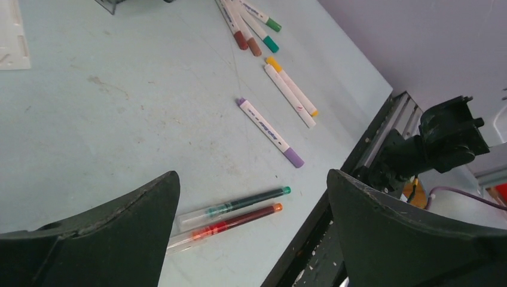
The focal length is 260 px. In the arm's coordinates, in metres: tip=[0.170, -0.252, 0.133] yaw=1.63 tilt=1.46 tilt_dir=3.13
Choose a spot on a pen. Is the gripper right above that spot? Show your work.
Pen: pixel (201, 217)
Going straight down, the gripper lands at: (188, 223)
Error right in the picture: about 0.012 m
Error up in the picture: about 0.007 m
Picture right, in the arm's axes = (cos(yaw), sin(yaw)) = (cos(1.63), sin(1.63)) = (-0.059, 0.998)
Picture up, in the arm's axes = (-sin(yaw), cos(yaw)) = (-0.998, -0.059)
Move = error right * picture right + error up * picture up = 0.012 * (-0.059, 0.998) + 0.007 * (-0.998, -0.059) = (-0.008, 0.012) m
Target = tip + move = (0.170, -0.252) + (-0.008, 0.012) = (0.162, -0.240) m
Distance to move = sqrt((-0.008)^2 + 0.012^2) = 0.014 m
Lined up (within 0.02 m)? 0.014 < 0.02, so yes
